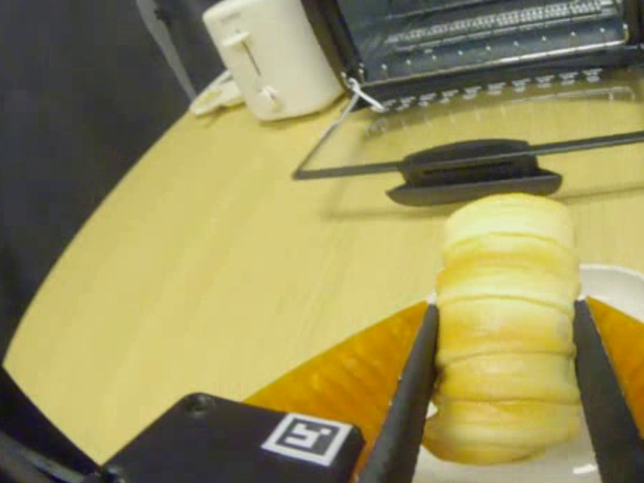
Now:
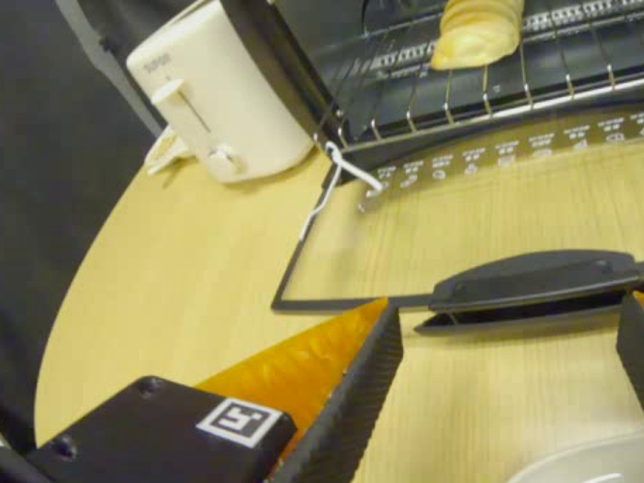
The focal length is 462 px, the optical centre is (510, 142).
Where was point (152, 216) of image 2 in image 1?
[194, 146]
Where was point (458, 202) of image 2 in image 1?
[437, 131]
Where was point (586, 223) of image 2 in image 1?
hidden
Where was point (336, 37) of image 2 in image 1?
[368, 16]
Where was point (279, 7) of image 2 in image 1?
out of view
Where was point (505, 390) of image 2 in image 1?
[435, 241]
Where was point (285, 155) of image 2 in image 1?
[316, 100]
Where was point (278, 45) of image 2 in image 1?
[326, 11]
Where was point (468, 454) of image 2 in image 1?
[399, 281]
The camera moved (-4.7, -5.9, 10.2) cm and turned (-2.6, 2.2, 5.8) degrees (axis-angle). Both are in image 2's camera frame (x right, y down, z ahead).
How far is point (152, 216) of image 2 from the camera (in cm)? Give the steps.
In image 1: (194, 146)
Lens distortion: too large to triangulate
Depth by eye ≈ 35.0 cm
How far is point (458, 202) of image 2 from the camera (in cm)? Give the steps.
In image 1: (437, 131)
Lens distortion: too large to triangulate
Depth by eye ≈ 26.9 cm
